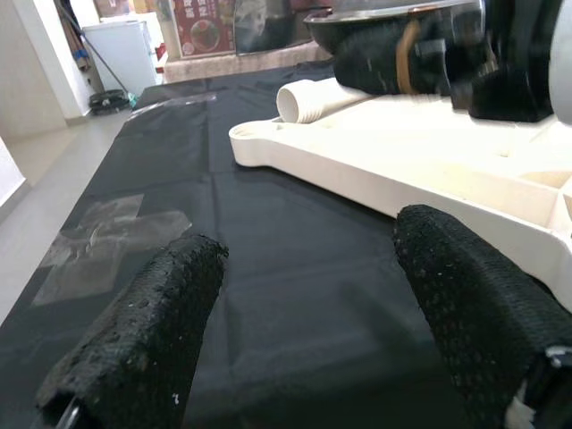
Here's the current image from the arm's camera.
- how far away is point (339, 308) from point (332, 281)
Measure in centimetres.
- 2.2 cm.
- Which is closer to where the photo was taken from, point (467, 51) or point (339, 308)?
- Point (467, 51).
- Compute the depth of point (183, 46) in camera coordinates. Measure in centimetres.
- 108.7 cm.
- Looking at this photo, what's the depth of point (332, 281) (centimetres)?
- 23.0 cm.
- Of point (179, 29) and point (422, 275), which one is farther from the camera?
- Point (179, 29).
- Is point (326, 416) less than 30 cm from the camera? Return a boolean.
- True
